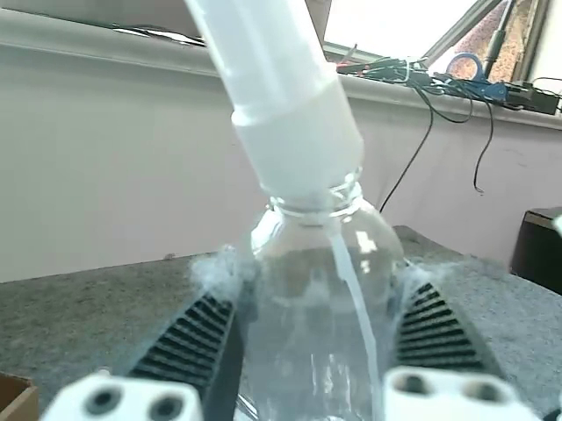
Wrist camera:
Input: Which sits closer to the camera, the point at column 92, row 76 or the point at column 399, row 98, in this frame?
Output: the point at column 92, row 76
Input: Estimate how far the point at column 394, row 103 lies from the point at column 92, row 76 in the physical scene. I need it in m.
Output: 0.431 m
Input: From where this photo was taken, how far away is the point at column 51, row 397? I need it in m.
Output: 0.286 m
Input: So how far is the point at column 396, row 14 from the point at column 544, row 251? I need it in m.
Output: 0.711 m
Input: Quick sanity check: the point at column 544, row 251 more than 0.42 m out from the camera?
Output: yes
Input: Distance from the point at column 51, row 397 to the point at column 517, row 55? I need it in m.
Output: 1.161 m
Input: What is the distance between the camera and the point at column 394, row 103? I need it in m.
Output: 0.620 m
Input: ok so the point at column 517, row 55 and the point at column 396, row 14, which one is further away from the camera in this shot
Output: the point at column 517, row 55
